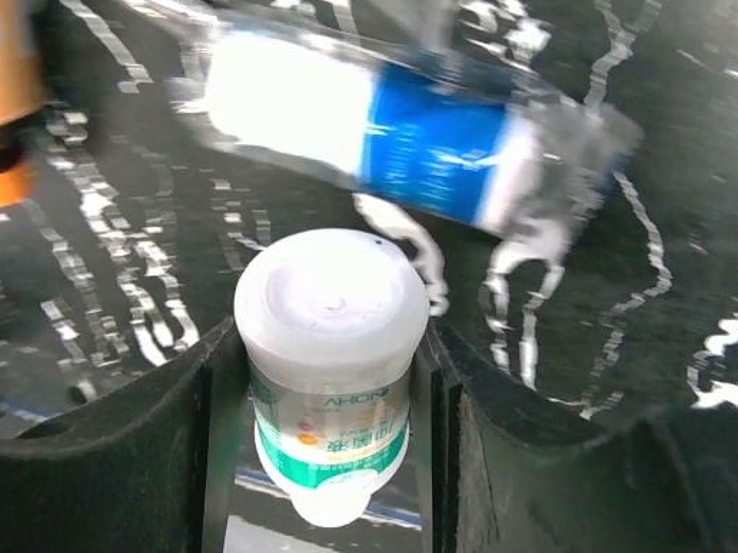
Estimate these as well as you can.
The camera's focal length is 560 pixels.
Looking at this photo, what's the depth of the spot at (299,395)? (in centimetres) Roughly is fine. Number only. 12
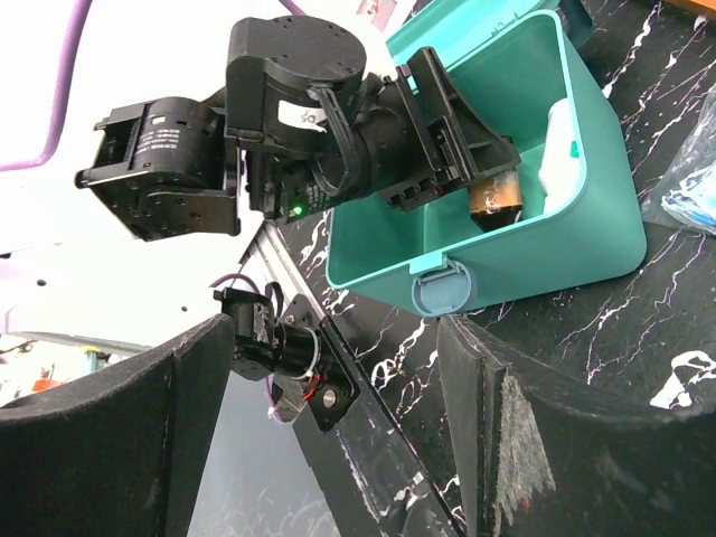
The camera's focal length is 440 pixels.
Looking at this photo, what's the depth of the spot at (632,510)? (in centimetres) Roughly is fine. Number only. 5
